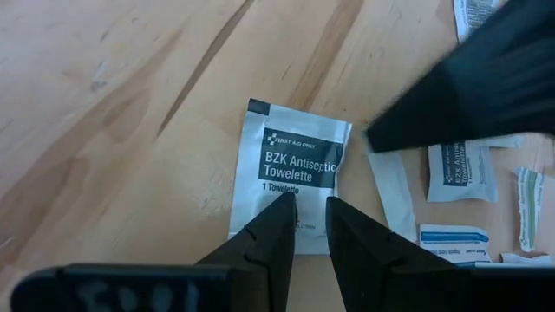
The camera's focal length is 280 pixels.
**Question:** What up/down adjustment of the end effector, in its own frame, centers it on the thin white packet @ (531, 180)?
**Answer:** down by 1.1in

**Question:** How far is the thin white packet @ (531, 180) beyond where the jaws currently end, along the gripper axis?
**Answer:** about 3.4in

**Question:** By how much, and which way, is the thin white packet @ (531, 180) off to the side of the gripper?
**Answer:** right by 6.7in

